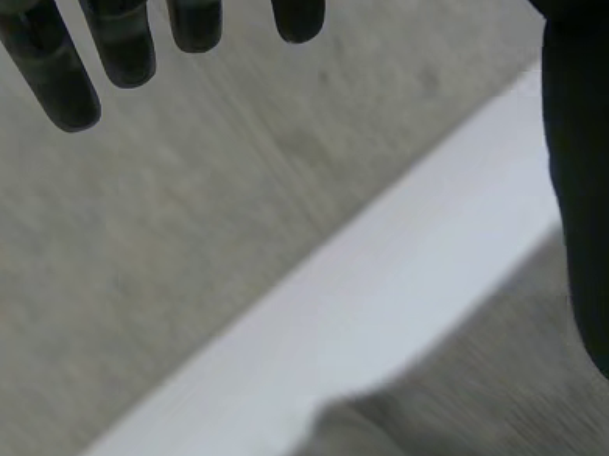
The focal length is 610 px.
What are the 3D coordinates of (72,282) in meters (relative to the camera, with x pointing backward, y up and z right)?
(-0.589, -0.053, -0.223)

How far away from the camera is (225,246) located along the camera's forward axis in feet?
2.12

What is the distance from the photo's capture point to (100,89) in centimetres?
59.6

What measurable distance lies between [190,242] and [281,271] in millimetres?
103

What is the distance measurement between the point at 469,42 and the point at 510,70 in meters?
0.07

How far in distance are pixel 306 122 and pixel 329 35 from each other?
0.328ft

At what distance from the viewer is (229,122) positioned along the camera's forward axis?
25.45 inches

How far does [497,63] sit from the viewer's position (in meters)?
0.77

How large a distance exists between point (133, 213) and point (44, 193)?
8.2 centimetres

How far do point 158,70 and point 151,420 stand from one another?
34.0 cm

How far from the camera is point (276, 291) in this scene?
0.65m

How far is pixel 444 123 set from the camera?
743mm

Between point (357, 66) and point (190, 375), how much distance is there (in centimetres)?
38.4

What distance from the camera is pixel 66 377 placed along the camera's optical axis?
58.7cm

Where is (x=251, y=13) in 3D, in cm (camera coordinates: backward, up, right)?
(-65.4, 22.2, -5.4)

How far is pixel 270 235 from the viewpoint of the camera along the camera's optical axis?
663mm

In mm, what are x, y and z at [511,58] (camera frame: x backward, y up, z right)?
(-781, 213, 262)

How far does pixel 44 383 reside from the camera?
0.58 metres
